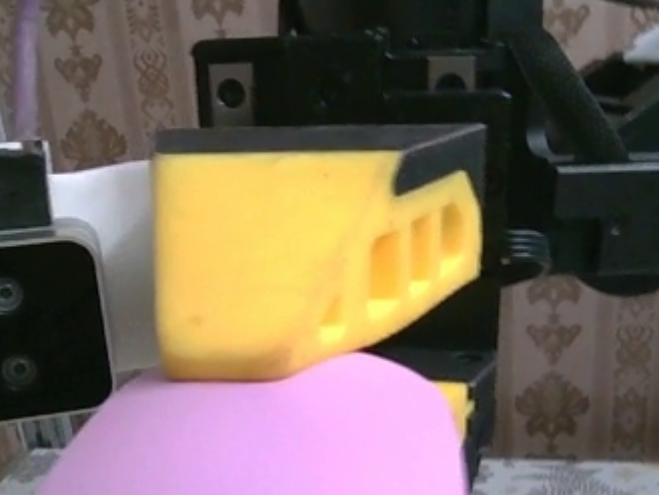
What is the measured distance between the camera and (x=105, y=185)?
0.606ft

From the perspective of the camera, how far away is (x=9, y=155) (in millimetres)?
173

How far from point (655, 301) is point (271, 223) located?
26.12 inches

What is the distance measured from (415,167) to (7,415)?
0.115 metres

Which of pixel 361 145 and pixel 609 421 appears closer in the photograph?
pixel 361 145

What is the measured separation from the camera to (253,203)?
3.93 inches

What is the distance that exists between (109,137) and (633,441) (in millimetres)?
574

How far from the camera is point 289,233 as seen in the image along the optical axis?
0.097m

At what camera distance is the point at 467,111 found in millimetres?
151

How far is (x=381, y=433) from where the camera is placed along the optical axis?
7.7cm

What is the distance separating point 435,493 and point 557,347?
68.4 cm

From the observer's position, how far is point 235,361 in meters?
0.088

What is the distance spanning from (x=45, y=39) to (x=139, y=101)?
10.4 centimetres

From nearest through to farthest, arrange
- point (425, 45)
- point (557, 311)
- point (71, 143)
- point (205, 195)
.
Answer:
point (205, 195) < point (425, 45) < point (557, 311) < point (71, 143)

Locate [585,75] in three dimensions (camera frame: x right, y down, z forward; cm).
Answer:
(8.9, -5.9, 28.2)

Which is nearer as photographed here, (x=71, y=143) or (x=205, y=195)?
(x=205, y=195)

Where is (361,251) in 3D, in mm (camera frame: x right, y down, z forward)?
(4, 1, 99)

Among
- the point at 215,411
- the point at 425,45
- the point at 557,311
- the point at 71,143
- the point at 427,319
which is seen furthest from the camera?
the point at 71,143

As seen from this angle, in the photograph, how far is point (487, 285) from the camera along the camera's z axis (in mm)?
159

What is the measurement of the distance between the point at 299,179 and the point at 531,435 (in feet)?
2.303

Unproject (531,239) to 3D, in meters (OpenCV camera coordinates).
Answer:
(0.057, -0.002, 0.224)

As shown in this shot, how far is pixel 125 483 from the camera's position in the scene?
0.067 metres

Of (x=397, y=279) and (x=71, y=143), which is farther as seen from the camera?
(x=71, y=143)
